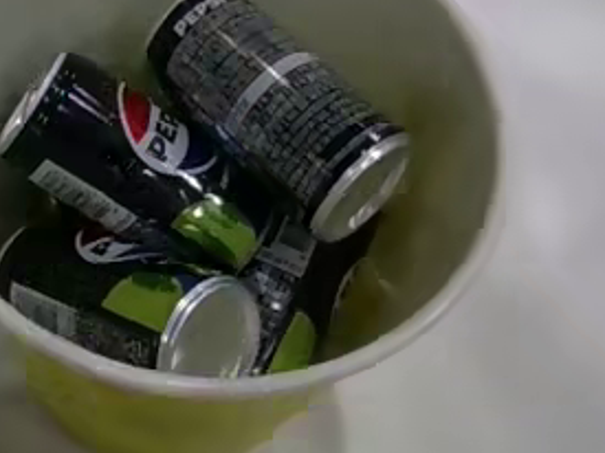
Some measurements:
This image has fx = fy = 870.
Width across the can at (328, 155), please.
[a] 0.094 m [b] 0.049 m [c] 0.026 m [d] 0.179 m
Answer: b
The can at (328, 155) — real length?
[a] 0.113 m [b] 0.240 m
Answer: a
